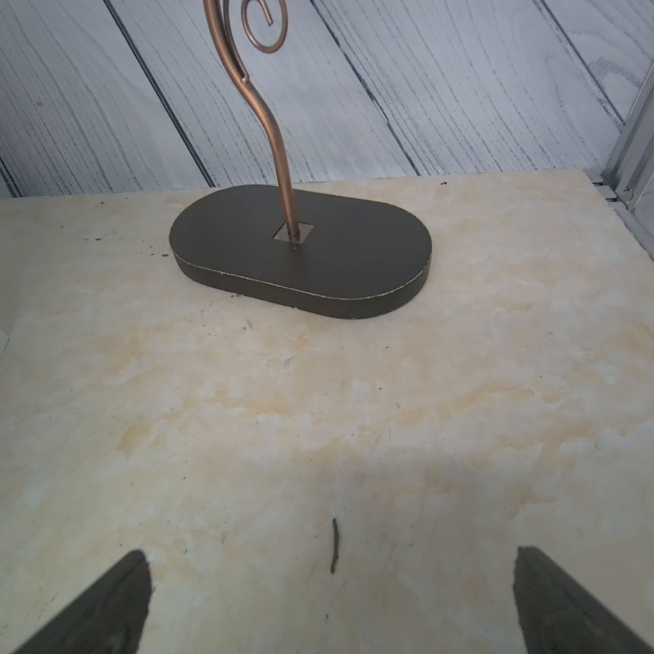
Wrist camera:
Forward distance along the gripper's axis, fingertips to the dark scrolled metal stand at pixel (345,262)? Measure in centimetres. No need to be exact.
Around 19 cm forward.
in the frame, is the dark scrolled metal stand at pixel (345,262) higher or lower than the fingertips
The dark scrolled metal stand at pixel (345,262) is higher in the frame.
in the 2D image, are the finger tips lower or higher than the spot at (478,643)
In the 2D image, the finger tips appear higher than the spot at (478,643).
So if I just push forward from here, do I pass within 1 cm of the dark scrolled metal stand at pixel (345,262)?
No
